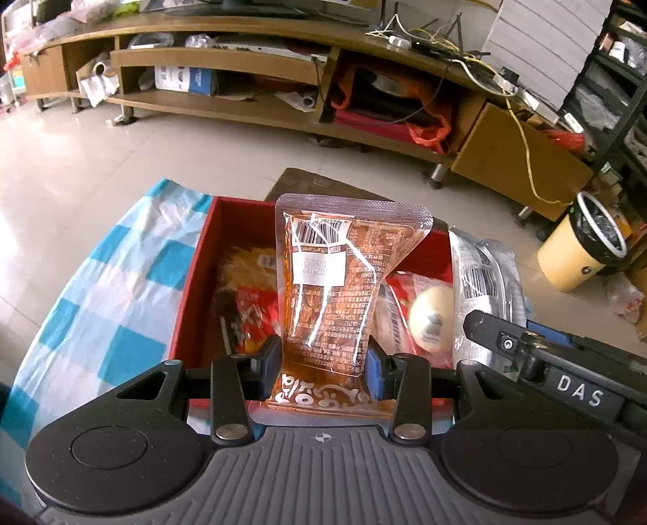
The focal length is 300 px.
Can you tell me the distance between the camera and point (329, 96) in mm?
699

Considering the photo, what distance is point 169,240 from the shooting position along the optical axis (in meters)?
0.298

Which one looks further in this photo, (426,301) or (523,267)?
(523,267)

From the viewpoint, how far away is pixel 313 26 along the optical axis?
0.596 meters

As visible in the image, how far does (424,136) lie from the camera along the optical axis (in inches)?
28.83

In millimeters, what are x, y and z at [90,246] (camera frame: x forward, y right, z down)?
(552, -540, -62)

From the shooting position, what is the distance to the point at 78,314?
223 mm

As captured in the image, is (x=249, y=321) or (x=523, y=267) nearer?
(x=249, y=321)

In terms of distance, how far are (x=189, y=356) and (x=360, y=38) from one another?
779 millimetres

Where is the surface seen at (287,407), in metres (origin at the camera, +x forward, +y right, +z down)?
(0.140, -0.017, 0.067)

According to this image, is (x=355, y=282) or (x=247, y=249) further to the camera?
(x=247, y=249)

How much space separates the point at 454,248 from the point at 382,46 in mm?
659

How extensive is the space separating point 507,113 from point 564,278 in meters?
0.556

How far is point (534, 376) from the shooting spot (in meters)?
0.089

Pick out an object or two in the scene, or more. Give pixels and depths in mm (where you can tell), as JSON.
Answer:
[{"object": "clear orange pouch", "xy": [335, 290]}, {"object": "red box", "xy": [189, 290], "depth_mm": 201}, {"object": "silver packet", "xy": [485, 283], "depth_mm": 168}]

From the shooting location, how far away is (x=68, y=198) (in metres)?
0.610

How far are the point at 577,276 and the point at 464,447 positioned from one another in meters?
1.025

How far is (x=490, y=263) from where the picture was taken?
175 mm
